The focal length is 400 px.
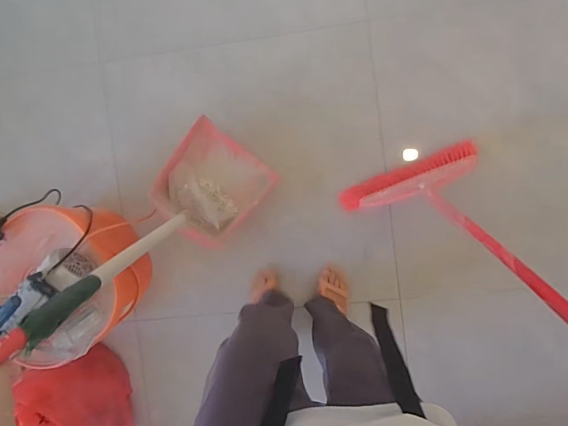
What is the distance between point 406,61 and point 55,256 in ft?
3.466

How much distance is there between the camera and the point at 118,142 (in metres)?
1.160

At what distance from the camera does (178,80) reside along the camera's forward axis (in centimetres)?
109.6

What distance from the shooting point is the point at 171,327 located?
1213 mm

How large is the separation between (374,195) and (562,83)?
2.046ft

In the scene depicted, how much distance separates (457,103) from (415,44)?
8.28 inches

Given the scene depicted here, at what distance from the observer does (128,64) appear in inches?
42.76

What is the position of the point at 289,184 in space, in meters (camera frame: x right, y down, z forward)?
(0.017, -0.092, 1.246)

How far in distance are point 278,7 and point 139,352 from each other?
1.104 meters

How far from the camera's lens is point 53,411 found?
1.033 metres

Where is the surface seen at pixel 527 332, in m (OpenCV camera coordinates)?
(0.628, 0.306, 1.068)

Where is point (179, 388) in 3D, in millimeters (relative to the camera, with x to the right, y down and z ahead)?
(-311, 515, 1189)

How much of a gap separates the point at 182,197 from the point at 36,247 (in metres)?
0.383

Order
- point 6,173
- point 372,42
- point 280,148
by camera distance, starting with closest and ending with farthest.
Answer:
1. point 372,42
2. point 280,148
3. point 6,173

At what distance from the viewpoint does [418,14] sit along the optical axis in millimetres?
1132

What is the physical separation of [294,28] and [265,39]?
0.298 ft

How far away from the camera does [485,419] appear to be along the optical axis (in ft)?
3.647

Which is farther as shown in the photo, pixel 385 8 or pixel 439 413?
pixel 385 8

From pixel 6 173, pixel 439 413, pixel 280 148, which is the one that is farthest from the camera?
pixel 6 173

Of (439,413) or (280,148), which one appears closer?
(439,413)

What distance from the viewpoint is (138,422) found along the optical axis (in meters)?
1.186

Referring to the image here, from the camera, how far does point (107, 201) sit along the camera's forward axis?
1178 mm

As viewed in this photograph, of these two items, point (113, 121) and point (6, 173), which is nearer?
point (113, 121)
